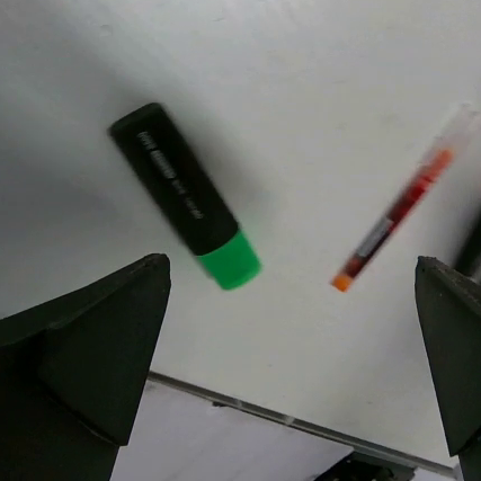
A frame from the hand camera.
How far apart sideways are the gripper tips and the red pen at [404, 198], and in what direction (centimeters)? Right by 6.6 centimeters.
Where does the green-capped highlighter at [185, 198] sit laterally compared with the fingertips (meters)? Left by 0.048 meters.
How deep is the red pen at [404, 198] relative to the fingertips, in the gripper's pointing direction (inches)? 4.0 inches.
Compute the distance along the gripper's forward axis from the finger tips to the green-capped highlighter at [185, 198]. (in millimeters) 46 millimeters.
